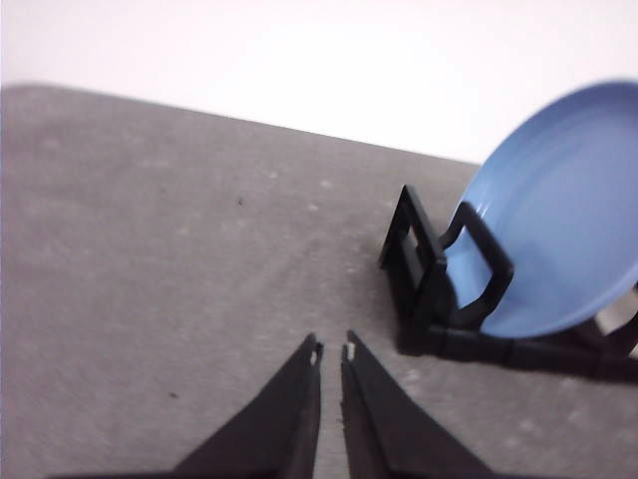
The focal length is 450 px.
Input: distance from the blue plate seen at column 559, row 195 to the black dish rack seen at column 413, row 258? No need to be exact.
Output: 5 inches.
